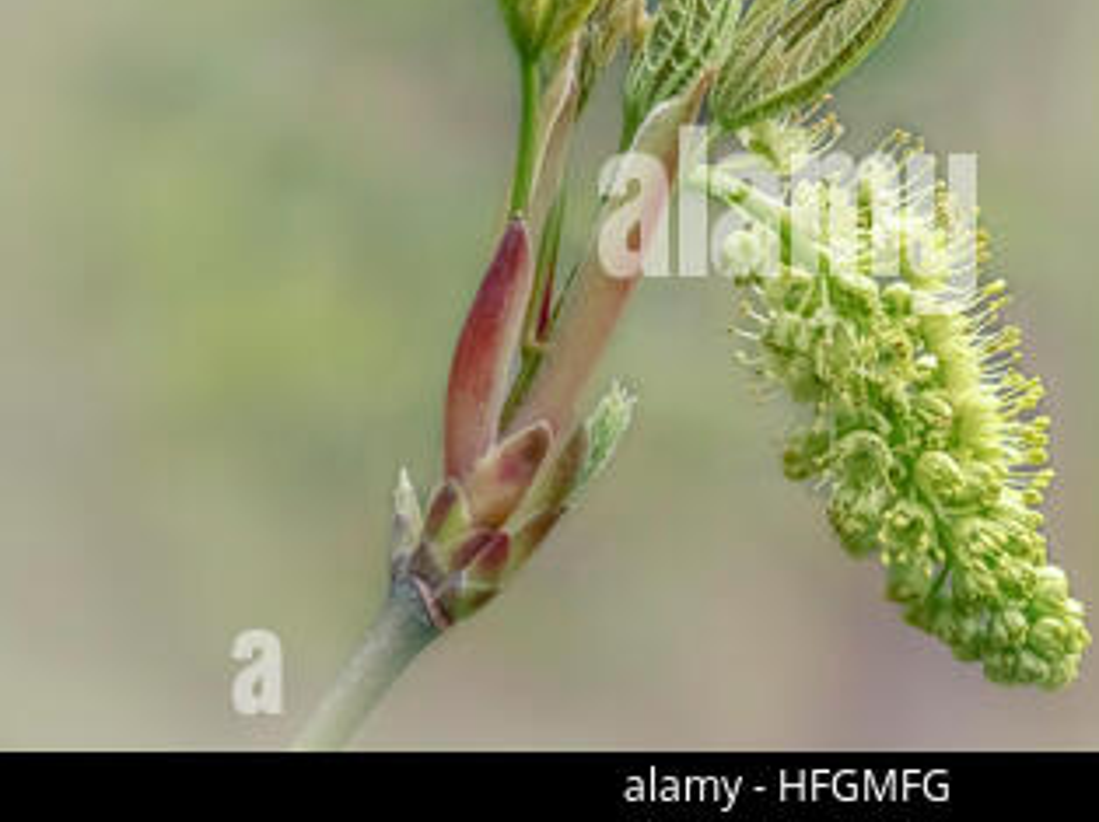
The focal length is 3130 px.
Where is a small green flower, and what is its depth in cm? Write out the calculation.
Position in the image: (915, 417)
Edges: (782, 124), (1041, 683)
Span in pixels = √((1041 − 782)² + (683 − 124)²) = 616 px
Real span ≈ 7.0 cm
Distance from the camera = focal length × real span / span in pixels = 3130 × 7.0 / 616 = 35.6 cm
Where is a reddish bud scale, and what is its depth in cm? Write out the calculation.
Position in the image: (488, 351)
Edges: (456, 473), (519, 218)
Span in pixels = √((519 − 456)² + (473 − 218)²) = 263 px
Real span ≈ 2.8 cm
Distance from the camera = focal length × real span / span in pixels = 3130 × 2.8 / 263 = 33.3 cm
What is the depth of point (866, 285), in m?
0.356
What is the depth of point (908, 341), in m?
0.357
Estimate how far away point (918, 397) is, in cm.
35.7
